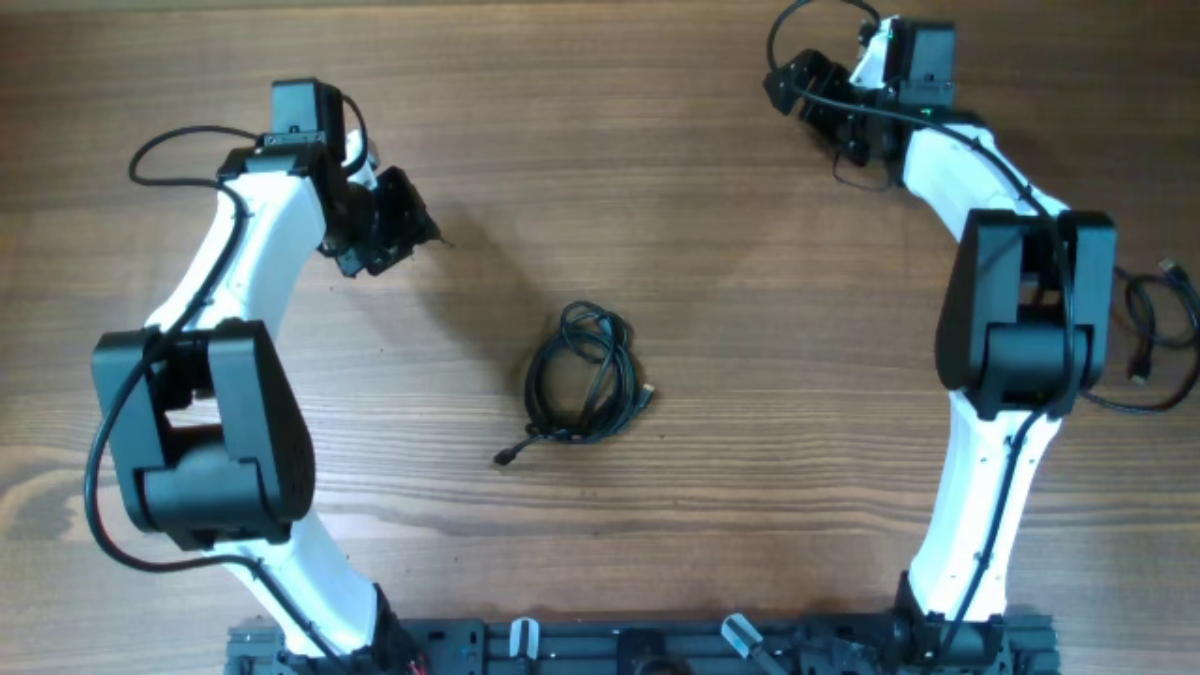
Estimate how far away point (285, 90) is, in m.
0.701
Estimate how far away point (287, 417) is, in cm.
50.0
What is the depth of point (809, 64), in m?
0.882
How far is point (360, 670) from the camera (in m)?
0.687
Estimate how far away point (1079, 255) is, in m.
0.555
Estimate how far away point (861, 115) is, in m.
0.851
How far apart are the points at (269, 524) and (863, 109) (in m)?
0.665
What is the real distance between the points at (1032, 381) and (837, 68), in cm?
43.0
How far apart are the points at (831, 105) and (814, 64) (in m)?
0.046
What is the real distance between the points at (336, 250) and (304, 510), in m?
0.370
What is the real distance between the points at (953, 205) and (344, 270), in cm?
54.3
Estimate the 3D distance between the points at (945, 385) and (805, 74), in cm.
41.5
